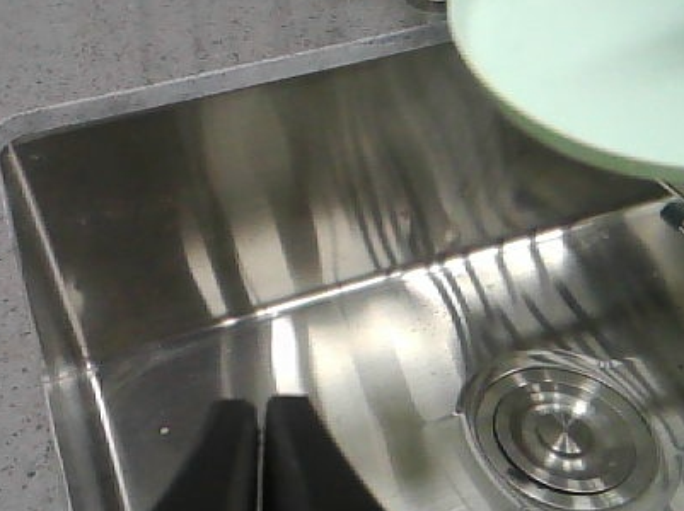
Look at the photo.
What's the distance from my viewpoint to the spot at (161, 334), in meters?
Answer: Around 0.62 m.
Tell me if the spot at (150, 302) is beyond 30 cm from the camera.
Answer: yes
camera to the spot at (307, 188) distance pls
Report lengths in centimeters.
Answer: 59 cm.
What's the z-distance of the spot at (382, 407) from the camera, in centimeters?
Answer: Roughly 57 cm.
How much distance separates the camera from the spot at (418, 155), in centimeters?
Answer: 61 cm or so.
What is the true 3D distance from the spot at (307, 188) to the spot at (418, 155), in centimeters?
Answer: They're about 8 cm apart.
